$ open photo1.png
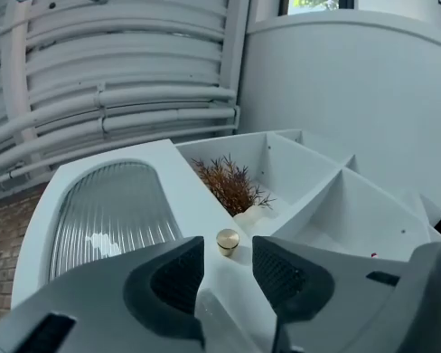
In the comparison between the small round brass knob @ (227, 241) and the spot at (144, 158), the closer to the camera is the small round brass knob @ (227, 241).
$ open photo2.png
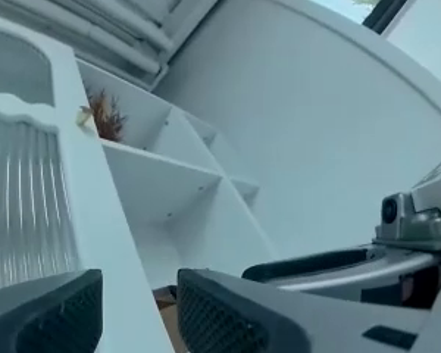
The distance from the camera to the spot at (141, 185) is 17.0 inches.
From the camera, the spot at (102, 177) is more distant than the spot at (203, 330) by 5.6 inches.
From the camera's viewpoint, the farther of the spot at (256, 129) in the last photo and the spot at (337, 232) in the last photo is the spot at (256, 129) in the last photo.
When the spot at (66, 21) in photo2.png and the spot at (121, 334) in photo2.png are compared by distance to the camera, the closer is the spot at (121, 334) in photo2.png.
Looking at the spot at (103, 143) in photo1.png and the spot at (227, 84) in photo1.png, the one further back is the spot at (227, 84) in photo1.png.
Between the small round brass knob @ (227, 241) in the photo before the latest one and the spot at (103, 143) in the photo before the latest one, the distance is 40.4 inches.
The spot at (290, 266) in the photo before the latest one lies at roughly 2.1 inches from the camera.
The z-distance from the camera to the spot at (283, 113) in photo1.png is 35.3 inches.
